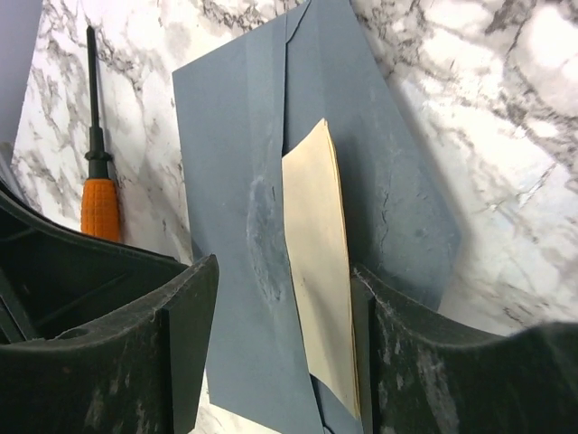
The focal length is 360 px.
Sideways move to line up with the orange-handled screwdriver, please. Reply in plain English.

14.0 cm to the left to line up with the orange-handled screwdriver.

How far forward of the tool tip is the envelope @ (251, 99), along the tool axis? Tell me briefly.

The envelope @ (251, 99) is 9.3 cm ahead.

how much further forward from fingertips to the orange-handled screwdriver
Tell me briefly.

Close to 9.5 cm.

Is the envelope @ (251, 99) positioned to the left or right of the gripper in this frame? Tell me briefly.

Left, judging by the image.

